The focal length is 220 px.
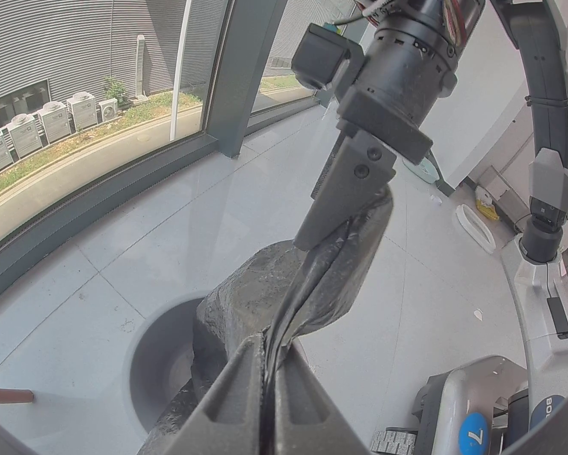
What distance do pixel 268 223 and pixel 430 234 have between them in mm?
989

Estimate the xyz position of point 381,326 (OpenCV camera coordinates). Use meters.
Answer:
(0.313, 0.312, 0.649)

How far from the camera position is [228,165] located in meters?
0.865

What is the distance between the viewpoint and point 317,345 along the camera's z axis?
54.0 centimetres

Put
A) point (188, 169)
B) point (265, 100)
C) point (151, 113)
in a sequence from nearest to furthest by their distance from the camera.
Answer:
point (151, 113), point (188, 169), point (265, 100)

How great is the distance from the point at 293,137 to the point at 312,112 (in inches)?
26.18

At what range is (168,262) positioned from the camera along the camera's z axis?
0.521 m

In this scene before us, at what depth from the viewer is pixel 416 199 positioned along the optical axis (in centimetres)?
140.5

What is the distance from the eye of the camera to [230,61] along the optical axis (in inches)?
25.30

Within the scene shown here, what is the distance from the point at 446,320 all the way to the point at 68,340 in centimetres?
123.4

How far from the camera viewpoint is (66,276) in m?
0.378

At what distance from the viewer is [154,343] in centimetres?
24.1

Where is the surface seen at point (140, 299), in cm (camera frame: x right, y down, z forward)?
(-32.7, 16.8, 43.6)

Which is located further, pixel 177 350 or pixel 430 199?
pixel 430 199

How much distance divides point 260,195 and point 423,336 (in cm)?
79.0

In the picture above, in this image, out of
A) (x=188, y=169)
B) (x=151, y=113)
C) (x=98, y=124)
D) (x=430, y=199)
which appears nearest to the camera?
(x=98, y=124)

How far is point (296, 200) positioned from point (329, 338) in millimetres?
518

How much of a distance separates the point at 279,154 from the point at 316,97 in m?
1.266

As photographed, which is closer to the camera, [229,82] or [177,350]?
[177,350]

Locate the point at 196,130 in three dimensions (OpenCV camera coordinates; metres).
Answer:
(-0.353, -0.399, 0.818)

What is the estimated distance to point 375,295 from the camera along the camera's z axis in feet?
2.372

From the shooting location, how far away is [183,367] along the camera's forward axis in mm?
318

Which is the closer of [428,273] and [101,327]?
[101,327]
